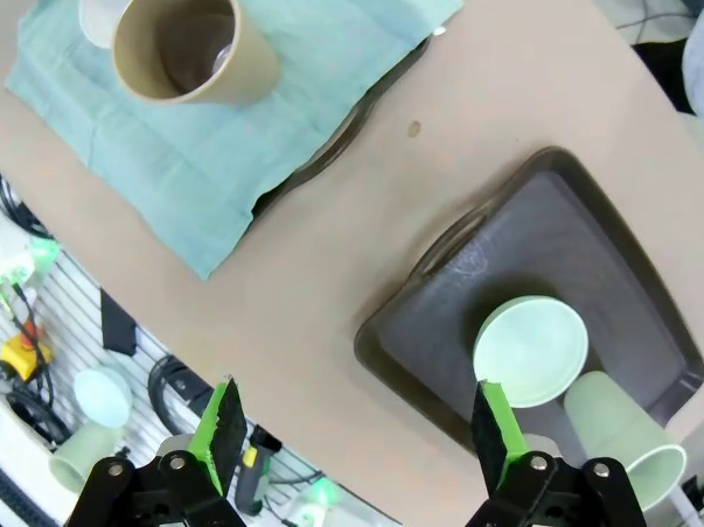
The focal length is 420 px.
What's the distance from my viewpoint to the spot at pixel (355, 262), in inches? 16.0
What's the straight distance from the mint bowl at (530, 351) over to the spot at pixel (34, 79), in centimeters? 61.8
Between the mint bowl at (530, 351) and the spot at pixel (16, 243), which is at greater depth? spot at pixel (16, 243)
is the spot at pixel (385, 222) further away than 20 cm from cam Yep
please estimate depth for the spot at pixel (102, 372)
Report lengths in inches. 23.1
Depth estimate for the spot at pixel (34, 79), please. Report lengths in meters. 0.359
